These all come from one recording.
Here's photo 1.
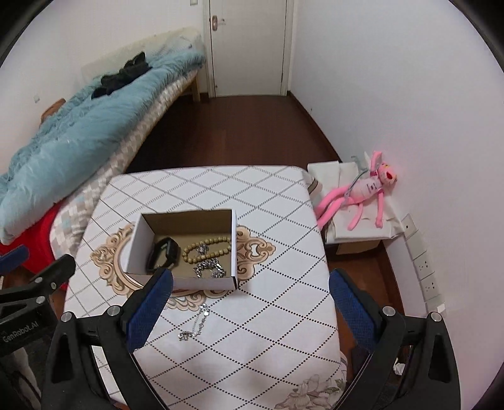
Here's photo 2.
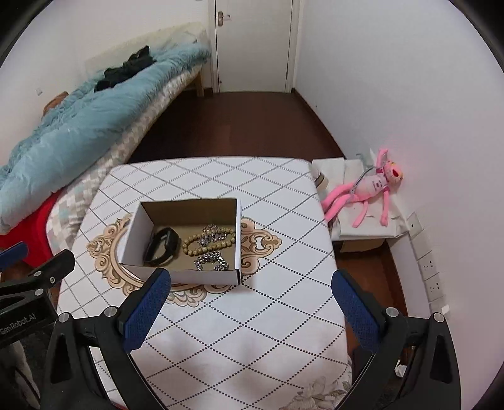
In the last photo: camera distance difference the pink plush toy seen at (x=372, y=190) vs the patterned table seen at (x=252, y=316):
42 cm.
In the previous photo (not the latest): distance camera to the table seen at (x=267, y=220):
39 cm.
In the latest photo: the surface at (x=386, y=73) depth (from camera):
52 cm.
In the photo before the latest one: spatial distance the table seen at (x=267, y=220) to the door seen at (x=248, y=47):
208 cm.
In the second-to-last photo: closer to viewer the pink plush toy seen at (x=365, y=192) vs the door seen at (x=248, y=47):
The pink plush toy.
